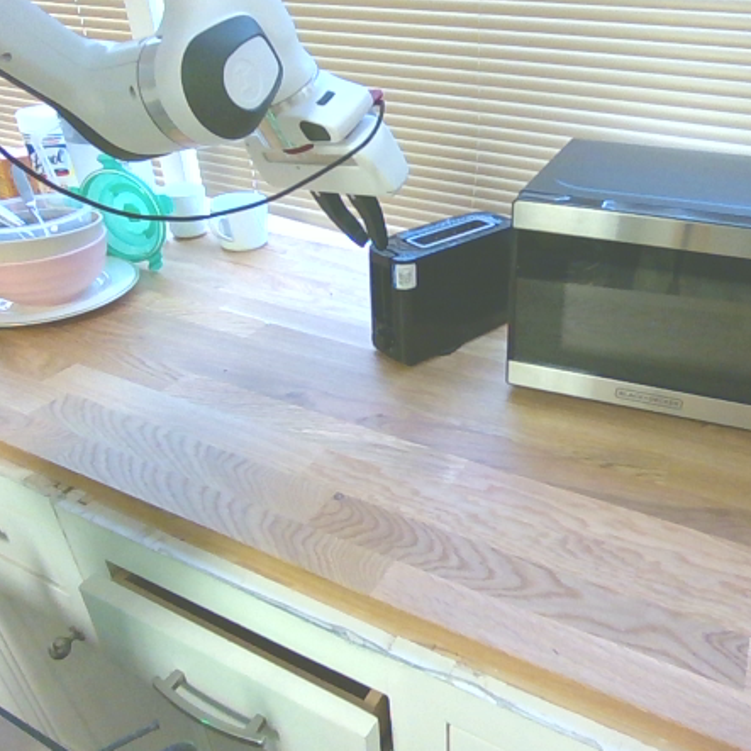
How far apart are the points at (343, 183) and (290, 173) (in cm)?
7.5
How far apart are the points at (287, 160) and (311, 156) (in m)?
0.038
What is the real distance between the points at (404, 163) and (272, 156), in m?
0.164
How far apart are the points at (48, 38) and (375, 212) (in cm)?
33.1
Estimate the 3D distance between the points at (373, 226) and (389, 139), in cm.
12.7
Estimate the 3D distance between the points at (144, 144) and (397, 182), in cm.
22.8
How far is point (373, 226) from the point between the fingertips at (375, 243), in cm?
5.2
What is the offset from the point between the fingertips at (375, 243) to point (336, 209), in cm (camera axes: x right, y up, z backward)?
-3.9, 3.3, 3.9
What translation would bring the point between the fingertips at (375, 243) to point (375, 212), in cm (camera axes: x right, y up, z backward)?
0.9, 2.5, 6.0
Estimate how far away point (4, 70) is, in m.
0.503
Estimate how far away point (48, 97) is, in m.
0.540
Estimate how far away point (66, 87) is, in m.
0.538
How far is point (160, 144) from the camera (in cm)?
57.2
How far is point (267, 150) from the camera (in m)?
0.730
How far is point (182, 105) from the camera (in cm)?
52.5
